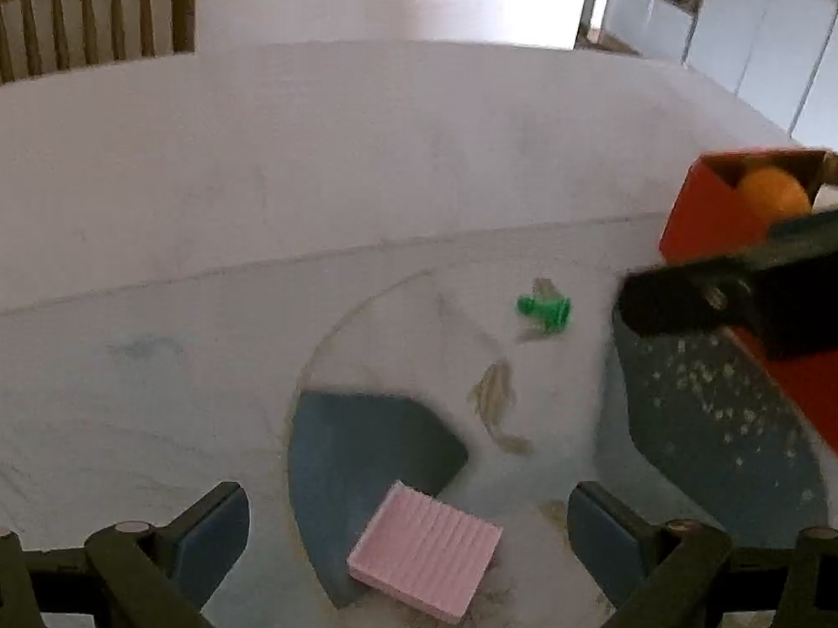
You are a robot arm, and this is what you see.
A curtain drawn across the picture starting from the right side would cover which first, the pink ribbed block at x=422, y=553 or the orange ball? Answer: the orange ball
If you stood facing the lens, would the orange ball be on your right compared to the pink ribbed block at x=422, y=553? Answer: no
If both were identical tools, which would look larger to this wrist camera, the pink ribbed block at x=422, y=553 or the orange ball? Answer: the pink ribbed block
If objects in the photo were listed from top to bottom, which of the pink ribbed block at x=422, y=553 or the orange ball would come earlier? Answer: the orange ball
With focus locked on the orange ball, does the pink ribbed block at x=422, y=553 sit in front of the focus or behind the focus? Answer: in front of the focus
